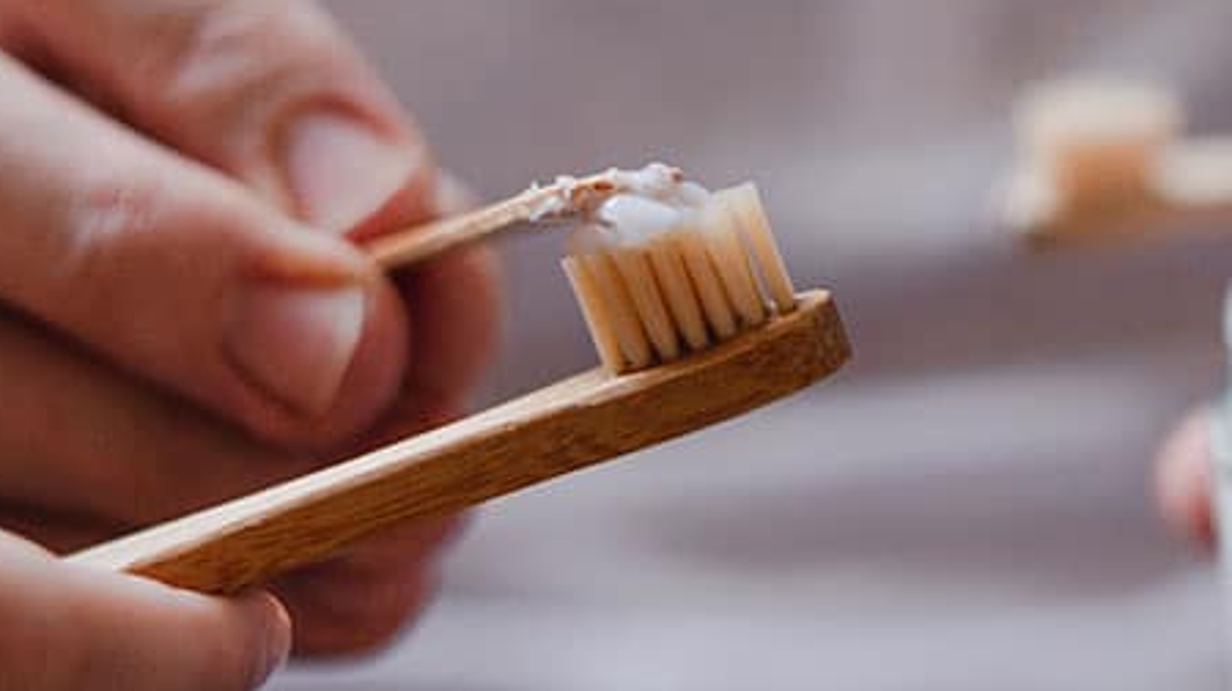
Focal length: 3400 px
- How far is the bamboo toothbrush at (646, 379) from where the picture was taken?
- That's 11.4 in.
